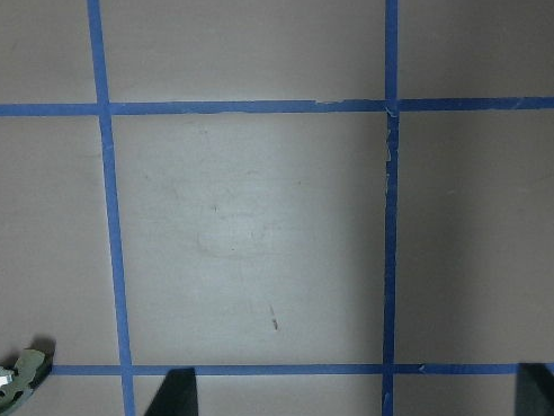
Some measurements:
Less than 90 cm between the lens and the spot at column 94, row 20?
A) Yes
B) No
A)
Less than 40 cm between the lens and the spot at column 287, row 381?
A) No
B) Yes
A)
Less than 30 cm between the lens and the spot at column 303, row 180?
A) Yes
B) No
B)
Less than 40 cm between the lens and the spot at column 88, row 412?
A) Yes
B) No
B)
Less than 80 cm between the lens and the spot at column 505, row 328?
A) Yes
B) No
A)
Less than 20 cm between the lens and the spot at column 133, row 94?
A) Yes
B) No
B)
